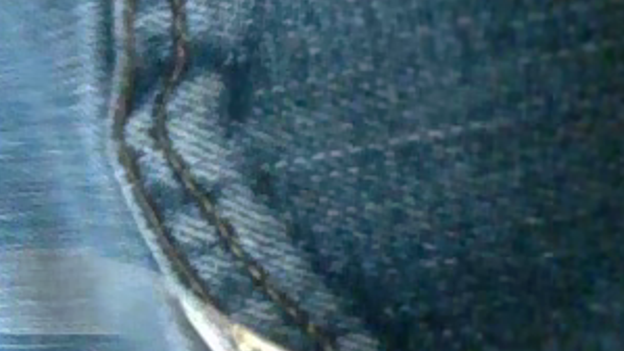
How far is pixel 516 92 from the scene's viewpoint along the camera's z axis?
3.60 inches

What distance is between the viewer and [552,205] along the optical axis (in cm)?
9.1

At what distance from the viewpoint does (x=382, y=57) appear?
9.9 centimetres

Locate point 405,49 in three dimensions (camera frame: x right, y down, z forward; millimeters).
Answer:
(14, -18, 97)

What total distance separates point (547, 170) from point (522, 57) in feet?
0.05

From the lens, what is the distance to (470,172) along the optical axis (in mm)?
95

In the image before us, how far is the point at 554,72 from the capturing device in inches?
3.50

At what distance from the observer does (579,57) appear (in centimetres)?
8.8

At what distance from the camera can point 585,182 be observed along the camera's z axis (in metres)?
0.09

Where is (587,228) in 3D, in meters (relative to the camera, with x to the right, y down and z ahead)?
(0.038, 0.007, 0.089)

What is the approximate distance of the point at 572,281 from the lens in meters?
0.09

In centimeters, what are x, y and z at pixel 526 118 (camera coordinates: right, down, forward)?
(3.0, -0.8, 9.1)

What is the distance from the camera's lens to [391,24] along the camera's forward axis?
0.321 feet
